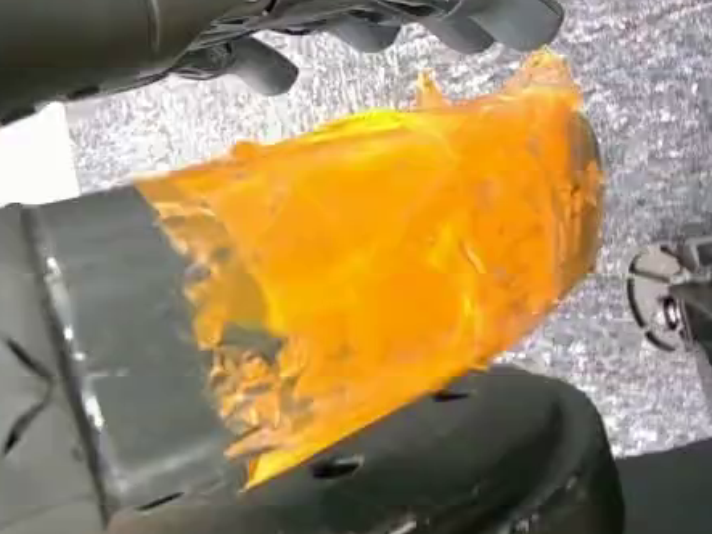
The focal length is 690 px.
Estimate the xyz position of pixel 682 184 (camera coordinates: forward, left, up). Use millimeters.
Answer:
(520, -255, 65)

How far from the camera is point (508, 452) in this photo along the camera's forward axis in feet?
0.354

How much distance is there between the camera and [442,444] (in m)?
0.114

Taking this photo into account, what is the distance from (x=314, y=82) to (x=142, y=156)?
1.231 ft

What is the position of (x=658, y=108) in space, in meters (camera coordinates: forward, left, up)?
(0.520, -0.237, 0.124)

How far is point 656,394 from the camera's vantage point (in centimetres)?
57.1

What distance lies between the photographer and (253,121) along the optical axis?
825 mm

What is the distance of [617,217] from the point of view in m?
0.561

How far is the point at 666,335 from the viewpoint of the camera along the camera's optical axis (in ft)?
1.794

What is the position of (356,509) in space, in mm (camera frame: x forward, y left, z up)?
(101, 0, -35)

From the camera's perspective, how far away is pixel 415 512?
0.318 ft

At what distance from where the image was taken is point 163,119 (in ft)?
3.117

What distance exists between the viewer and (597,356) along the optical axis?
59.9 centimetres
